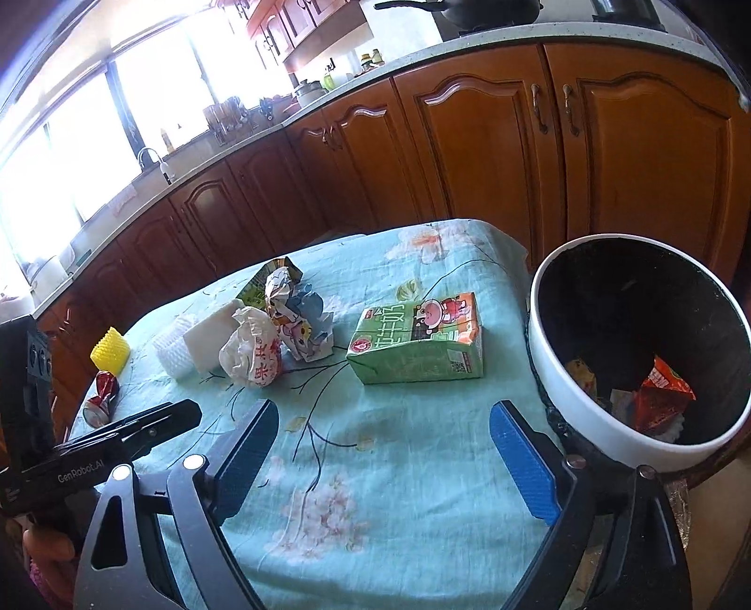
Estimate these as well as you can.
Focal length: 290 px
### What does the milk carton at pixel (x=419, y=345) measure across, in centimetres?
5.5 centimetres

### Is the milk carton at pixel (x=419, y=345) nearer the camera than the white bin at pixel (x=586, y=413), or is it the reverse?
the white bin

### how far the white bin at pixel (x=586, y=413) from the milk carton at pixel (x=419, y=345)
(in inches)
4.0 inches

